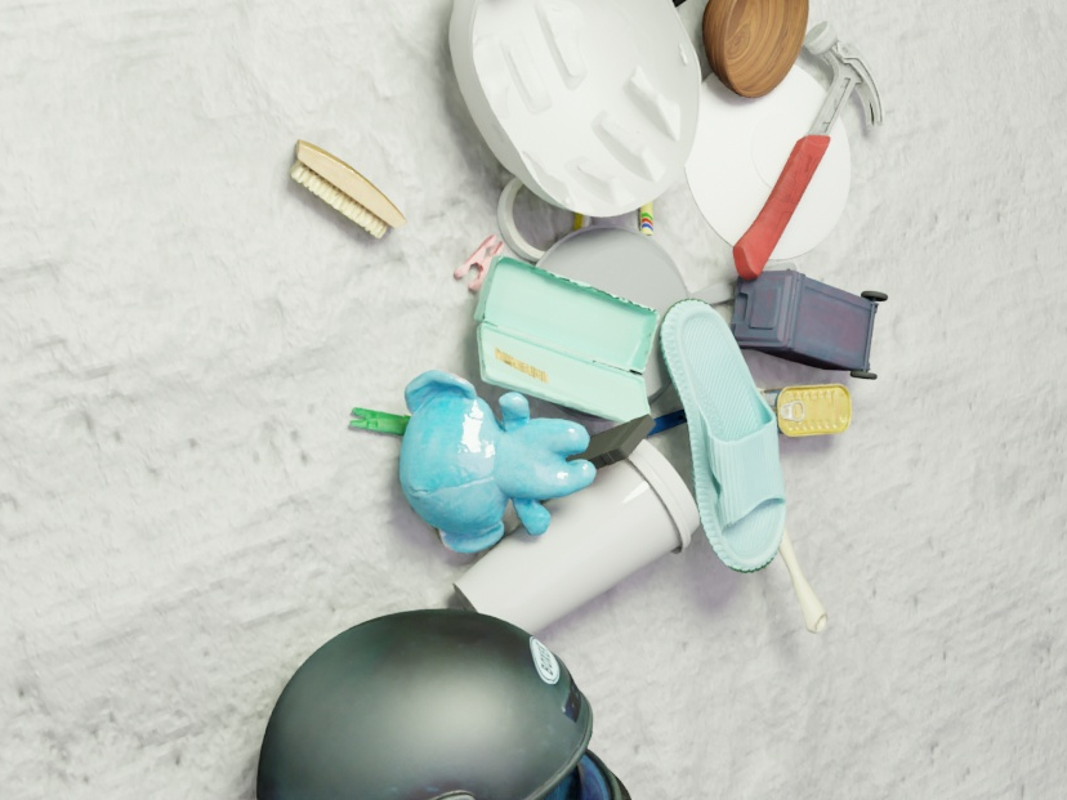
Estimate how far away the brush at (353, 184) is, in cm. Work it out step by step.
Edges: (294, 148), (402, 226)
Real span across the line of sight ≈ 12.0 cm
Span in the image = √((402 − 294)² + (226 − 148)²) = 133 px
Focal length ≈ 1180 px
Distance = focal length × real span ÷ span in the image = 1180 × 12.0 ÷ 133 = 106.5 cm
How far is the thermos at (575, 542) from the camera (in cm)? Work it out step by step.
Edges: (475, 610), (684, 479)
Real span across the line of sight ≈ 23.4 cm
Span in the image = √((684 − 475)² + (610 − 479)²) = 247 px
Distance = focal length × real span ÷ span in the image = 1180 × 23.4 ÷ 247 = 111.8 cm
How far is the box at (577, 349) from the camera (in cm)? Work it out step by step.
Edges: (473, 310), (646, 363)
Real span across the line of sight ≈ 16.9 cm
Span in the image = √((646 − 473)² + (363 − 310)²) = 181 px
Distance = focal length × real span ÷ span in the image = 1180 × 16.9 ÷ 181 = 110.2 cm
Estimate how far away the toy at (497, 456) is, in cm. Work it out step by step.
Edges: (399, 468), (596, 468)
Real span across the line of sight ≈ 17.8 cm
Span in the image = 596 − 399 = 197 px
Distance = focal length × real span ÷ span in the image = 1180 × 17.8 ÷ 197 = 106.6 cm
